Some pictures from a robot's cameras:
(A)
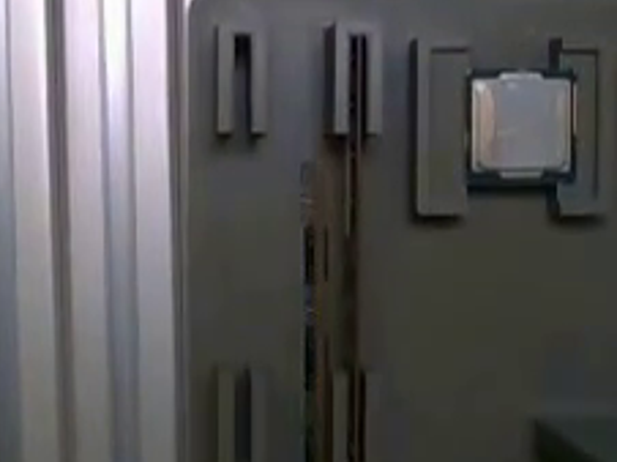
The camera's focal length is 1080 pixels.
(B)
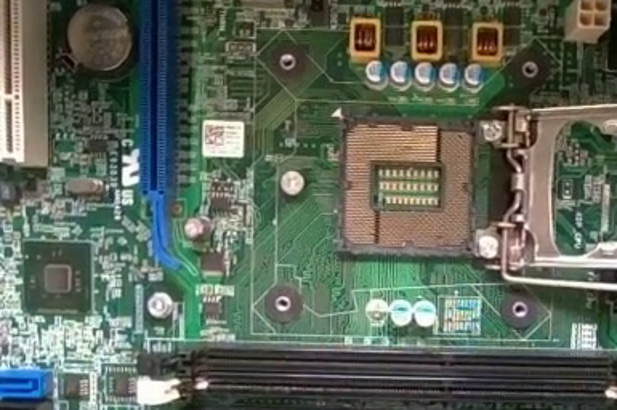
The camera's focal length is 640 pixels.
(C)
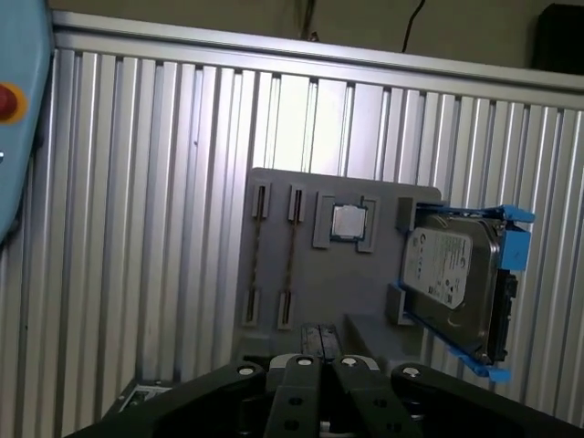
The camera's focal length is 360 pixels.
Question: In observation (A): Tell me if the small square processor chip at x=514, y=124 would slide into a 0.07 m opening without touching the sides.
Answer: Yes

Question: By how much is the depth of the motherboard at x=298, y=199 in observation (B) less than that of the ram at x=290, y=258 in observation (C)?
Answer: 0.175 m

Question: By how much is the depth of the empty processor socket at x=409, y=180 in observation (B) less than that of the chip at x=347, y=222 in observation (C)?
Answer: 0.170 m

